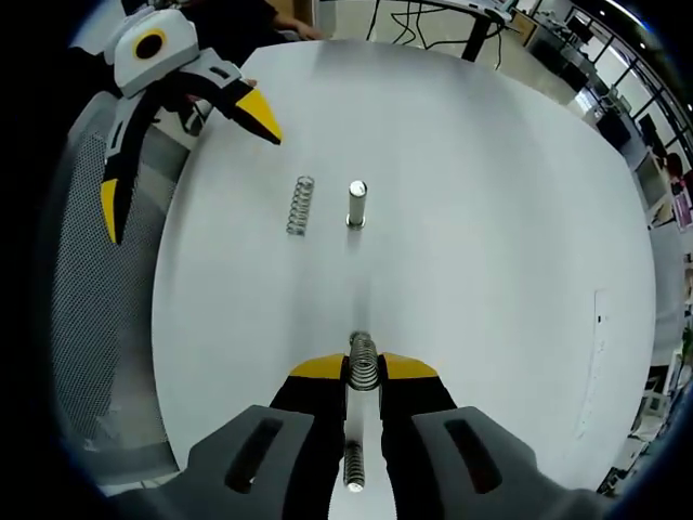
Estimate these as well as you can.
What's the distance from my viewpoint to the loose spring seen at (301, 205)? A rough figure will do. Answer in a sentence. The distance from the camera to the loose spring seen at (301, 205) is 0.20m.
Based on this photo, what's the distance between the loose spring seen at (301, 205) and point (407, 278)? A rough figure will do. Answer in a sentence. A straight line from the loose spring seen at (301, 205) to point (407, 278) would be 0.11m long.
depth from camera for point (452, 209)
A rough figure will do. Answer in a sentence. From the lens, point (452, 209) is about 0.20m away.
What depth would a depth sensor at the camera report for point (407, 278)? A rough figure will do. Answer in a sentence. By my estimate, point (407, 278) is 0.19m from the camera.
camera to point (200, 373) distance pls
A rough figure will do. Answer in a sentence. Along the camera's viewing axis, point (200, 373) is 0.16m out.
Depth of point (432, 108) from the viewer? A rough figure will do. Answer in a sentence. The depth of point (432, 108) is 0.24m.
